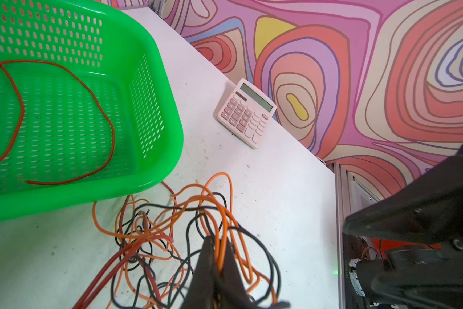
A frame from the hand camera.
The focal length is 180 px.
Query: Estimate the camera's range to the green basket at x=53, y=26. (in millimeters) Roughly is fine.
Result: About 246 millimeters.
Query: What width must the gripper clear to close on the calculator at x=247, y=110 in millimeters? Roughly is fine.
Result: About 117 millimeters.
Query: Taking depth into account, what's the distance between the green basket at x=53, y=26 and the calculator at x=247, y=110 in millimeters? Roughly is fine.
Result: About 364 millimeters.
